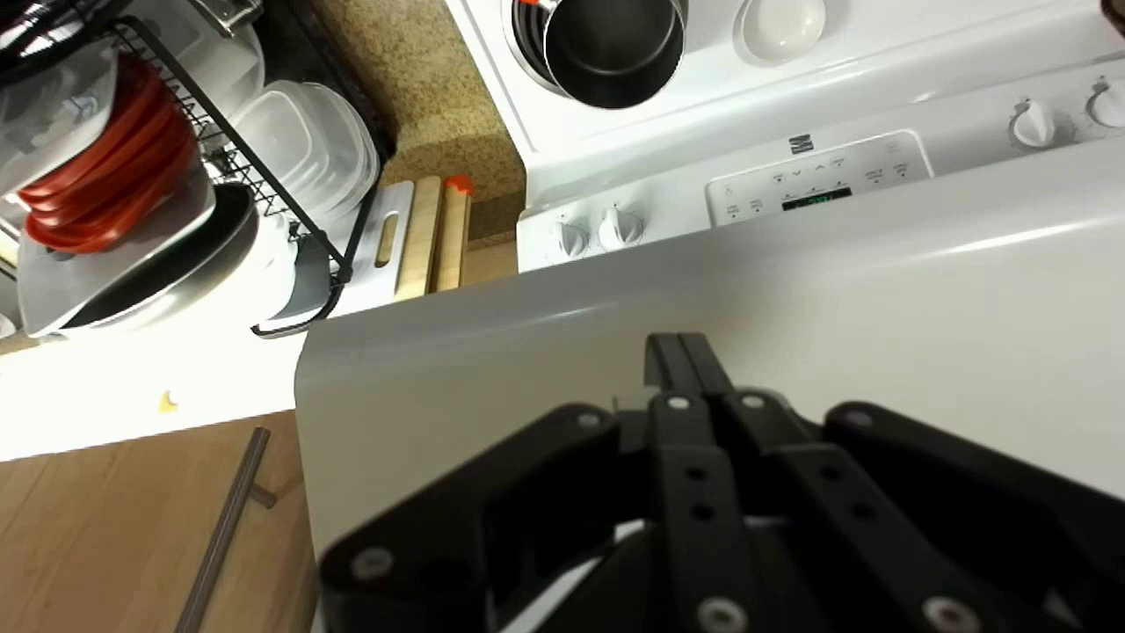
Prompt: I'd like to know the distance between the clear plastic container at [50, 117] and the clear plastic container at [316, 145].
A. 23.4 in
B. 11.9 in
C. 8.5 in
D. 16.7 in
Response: B

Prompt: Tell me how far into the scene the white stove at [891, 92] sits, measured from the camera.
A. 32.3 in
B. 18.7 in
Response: A

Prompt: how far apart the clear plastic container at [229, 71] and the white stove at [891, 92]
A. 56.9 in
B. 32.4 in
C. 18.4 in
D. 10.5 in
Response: B

